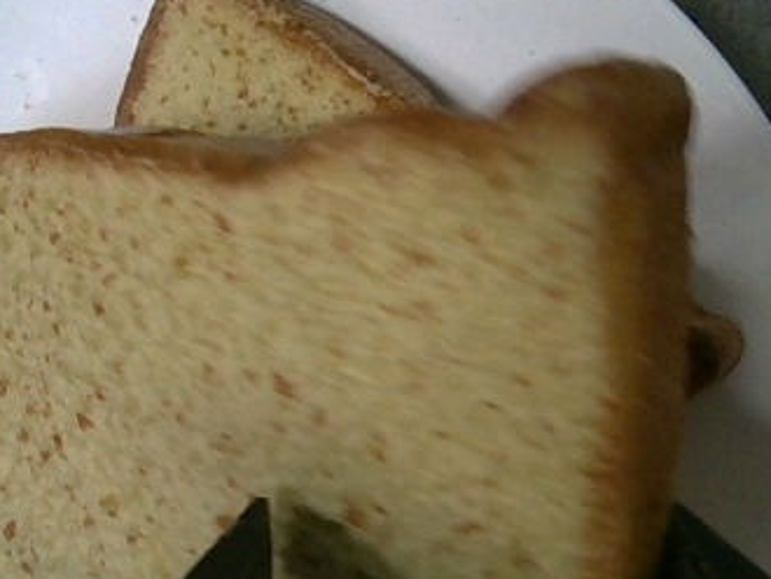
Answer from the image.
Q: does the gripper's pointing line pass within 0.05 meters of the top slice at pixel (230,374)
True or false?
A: True.
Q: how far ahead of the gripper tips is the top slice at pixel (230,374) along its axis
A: 0.015 meters.
